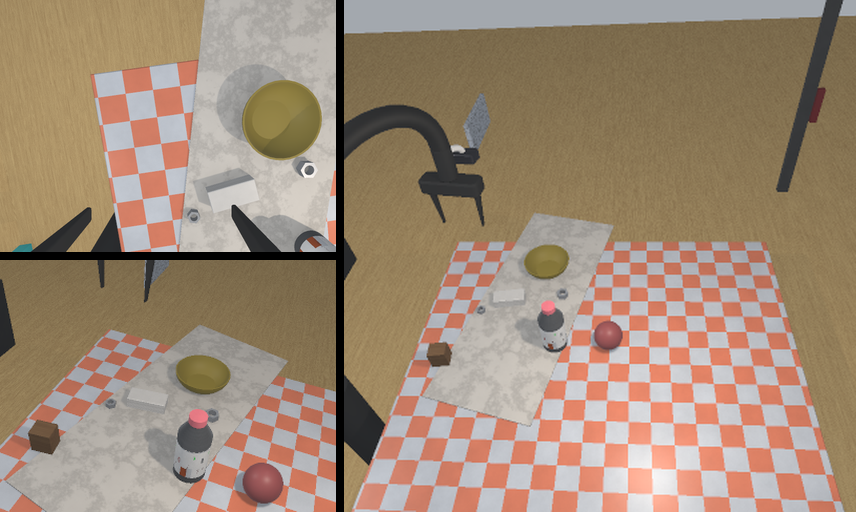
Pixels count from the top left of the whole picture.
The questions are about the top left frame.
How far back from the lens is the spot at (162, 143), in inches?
Estimated at 13.1 in.
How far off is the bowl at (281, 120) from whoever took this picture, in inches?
That's 12.4 in.
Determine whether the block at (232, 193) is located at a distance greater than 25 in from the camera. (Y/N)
N
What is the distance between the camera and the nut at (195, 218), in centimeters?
33.2 cm.
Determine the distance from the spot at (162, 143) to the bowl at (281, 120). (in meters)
That's roughly 0.206 m.
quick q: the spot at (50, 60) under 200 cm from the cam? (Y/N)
Y
